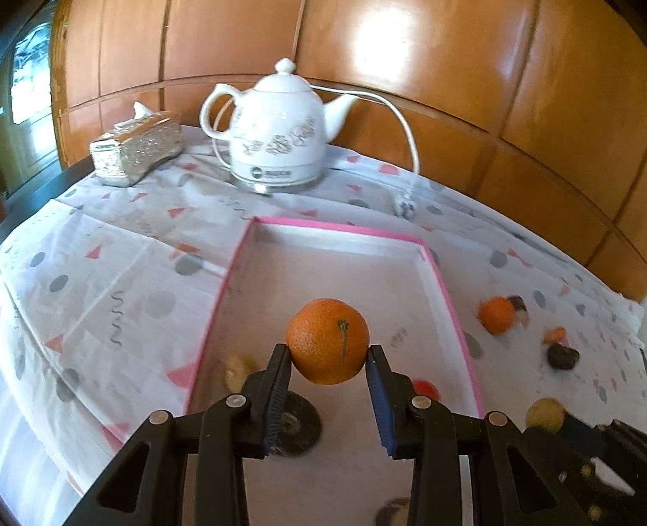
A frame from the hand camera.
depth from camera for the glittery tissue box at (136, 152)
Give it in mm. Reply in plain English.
From where the picture was taken, the glittery tissue box at (136, 152) is about 336 mm away.
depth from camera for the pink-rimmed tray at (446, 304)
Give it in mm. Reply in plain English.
The pink-rimmed tray at (446, 304) is at a depth of 211 mm.
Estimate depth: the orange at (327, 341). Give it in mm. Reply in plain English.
In camera coordinates, the orange at (327, 341) has a depth of 104 mm.
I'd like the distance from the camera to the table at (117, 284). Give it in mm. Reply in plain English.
From the viewpoint of this photo, the table at (117, 284) is 202 mm away.
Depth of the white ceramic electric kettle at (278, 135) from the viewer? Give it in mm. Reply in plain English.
From the lens, the white ceramic electric kettle at (278, 135) is about 307 mm away.
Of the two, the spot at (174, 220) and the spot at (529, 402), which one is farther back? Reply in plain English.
Of the spot at (174, 220) and the spot at (529, 402), the one farther from the camera is the spot at (174, 220).
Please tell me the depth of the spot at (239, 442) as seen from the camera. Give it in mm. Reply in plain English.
From where the picture was taken, the spot at (239, 442) is about 61 mm away.
